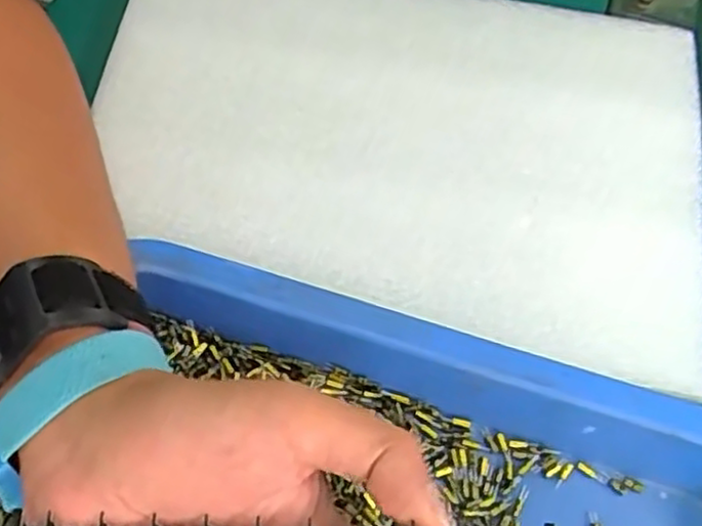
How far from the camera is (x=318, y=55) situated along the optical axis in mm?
403

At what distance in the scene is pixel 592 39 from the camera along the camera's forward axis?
0.439 m

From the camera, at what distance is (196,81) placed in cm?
39.1

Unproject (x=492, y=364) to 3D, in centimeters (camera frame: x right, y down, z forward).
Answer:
(5.8, 4.3, 31.0)

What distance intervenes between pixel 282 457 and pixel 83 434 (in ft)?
0.206

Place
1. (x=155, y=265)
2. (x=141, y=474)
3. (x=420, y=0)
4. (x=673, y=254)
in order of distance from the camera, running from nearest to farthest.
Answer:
(x=141, y=474) → (x=155, y=265) → (x=673, y=254) → (x=420, y=0)

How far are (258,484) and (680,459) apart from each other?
0.193m

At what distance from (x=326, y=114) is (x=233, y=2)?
89 millimetres

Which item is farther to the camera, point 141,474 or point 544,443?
point 544,443

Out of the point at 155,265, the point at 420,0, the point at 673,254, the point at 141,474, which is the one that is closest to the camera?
the point at 141,474

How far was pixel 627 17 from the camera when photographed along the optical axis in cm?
45.5

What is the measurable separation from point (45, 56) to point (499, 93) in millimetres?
233

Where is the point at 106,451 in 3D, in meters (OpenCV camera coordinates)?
(-0.075, 0.058, 0.216)

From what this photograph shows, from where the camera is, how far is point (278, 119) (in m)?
0.390

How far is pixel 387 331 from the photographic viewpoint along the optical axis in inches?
12.39

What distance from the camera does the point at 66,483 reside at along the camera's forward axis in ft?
0.713

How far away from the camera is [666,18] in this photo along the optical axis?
18.05 inches

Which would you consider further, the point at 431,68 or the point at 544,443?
the point at 431,68

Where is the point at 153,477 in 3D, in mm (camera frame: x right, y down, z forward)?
(-59, 64, 213)

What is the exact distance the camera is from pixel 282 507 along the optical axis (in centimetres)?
22.6

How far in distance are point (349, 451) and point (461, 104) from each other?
240 millimetres

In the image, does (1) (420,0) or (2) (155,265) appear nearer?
(2) (155,265)
